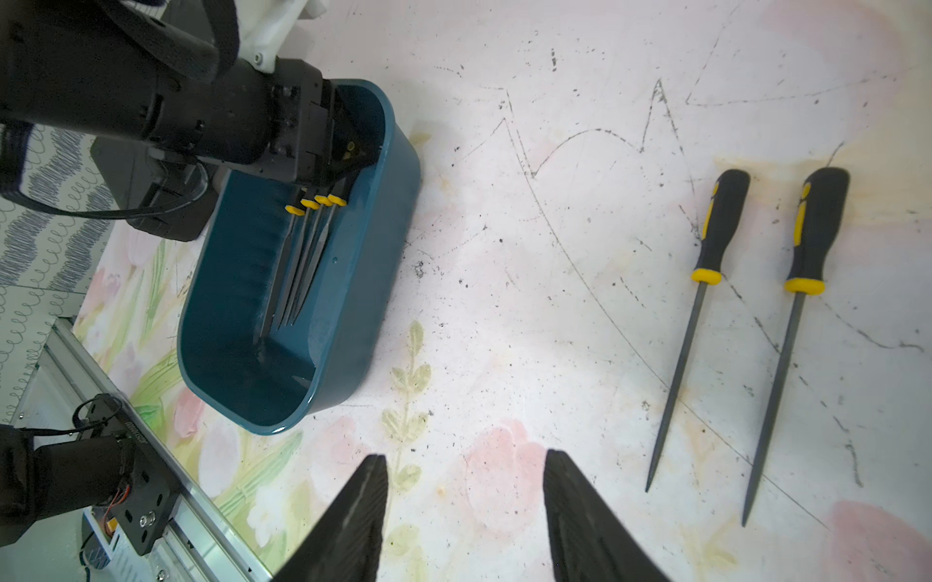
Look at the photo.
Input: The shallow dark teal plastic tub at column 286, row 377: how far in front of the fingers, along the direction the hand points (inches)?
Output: 6.5 in
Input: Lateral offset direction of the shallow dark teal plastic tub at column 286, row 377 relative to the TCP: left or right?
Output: Left
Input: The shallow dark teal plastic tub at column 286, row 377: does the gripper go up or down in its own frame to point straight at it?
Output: Down
